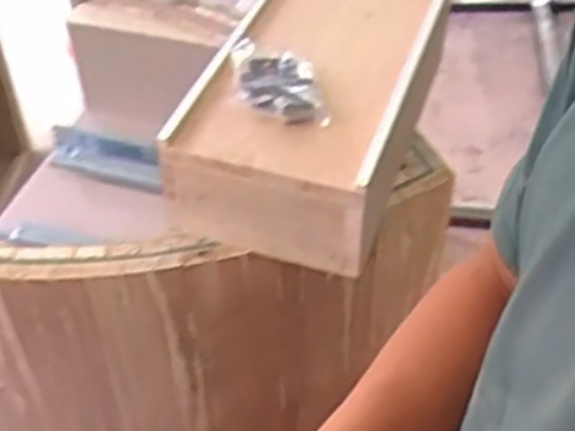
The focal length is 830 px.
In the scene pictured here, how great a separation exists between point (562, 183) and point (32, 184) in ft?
3.324

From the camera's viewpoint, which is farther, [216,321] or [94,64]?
[94,64]

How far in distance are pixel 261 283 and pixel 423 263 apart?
0.213m

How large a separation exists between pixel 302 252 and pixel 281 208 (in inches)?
2.50

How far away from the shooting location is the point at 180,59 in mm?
1454

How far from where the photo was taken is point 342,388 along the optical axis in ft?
3.493

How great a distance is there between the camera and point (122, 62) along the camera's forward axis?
54.18 inches

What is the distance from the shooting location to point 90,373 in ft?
3.125

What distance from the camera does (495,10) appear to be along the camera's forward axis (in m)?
2.616

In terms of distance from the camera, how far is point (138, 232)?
1.195m

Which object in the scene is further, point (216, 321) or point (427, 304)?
point (216, 321)

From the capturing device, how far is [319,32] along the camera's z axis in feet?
2.954

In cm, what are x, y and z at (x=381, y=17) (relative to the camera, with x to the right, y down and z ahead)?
(10.5, -22.0, 92.0)

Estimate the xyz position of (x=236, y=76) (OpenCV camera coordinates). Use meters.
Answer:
(-0.050, -0.135, 0.807)

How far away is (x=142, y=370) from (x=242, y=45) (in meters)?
0.384

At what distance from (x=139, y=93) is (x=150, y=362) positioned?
0.635 metres

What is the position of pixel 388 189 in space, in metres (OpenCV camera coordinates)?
(0.110, -0.028, 0.898)

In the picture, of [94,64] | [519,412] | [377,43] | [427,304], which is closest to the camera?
[519,412]

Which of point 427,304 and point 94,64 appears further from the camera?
point 94,64

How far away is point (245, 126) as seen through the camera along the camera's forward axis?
776 millimetres

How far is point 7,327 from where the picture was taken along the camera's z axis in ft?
2.945

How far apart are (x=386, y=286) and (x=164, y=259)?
0.920 feet

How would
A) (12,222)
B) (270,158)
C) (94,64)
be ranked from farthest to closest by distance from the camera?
(94,64) → (12,222) → (270,158)
